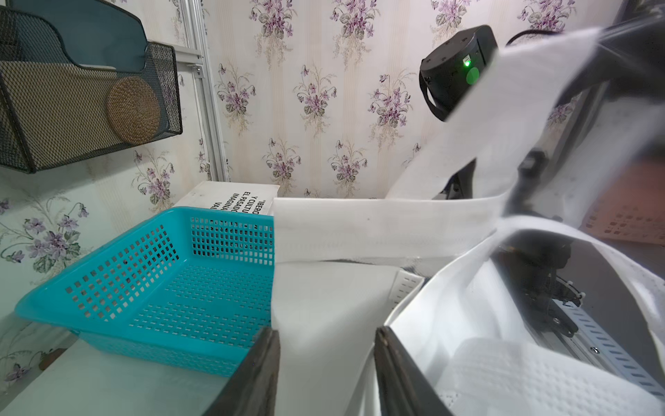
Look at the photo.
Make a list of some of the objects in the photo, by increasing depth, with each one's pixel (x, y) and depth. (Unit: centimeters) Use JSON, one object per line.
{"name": "round woven coaster", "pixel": [133, 111], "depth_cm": 37.1}
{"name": "teal plastic basket", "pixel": [188, 287], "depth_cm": 43.3}
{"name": "white printed book", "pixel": [251, 198], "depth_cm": 58.2}

